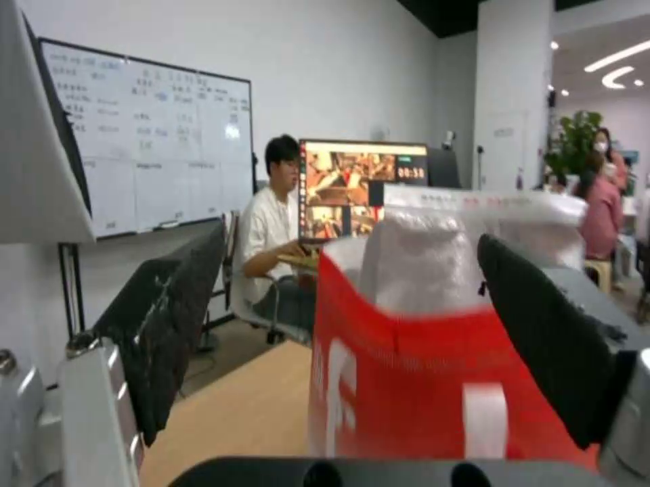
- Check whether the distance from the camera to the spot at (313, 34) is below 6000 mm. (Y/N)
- Y
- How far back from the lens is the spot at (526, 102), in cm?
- Somewhere near 488 cm.
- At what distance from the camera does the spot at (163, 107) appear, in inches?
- Depth: 105 in.
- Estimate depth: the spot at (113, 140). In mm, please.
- The camera is 2411 mm from the spot at (113, 140).
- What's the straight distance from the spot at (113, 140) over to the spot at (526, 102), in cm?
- Estimated: 531 cm.
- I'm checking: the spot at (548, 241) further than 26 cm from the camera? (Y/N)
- Y
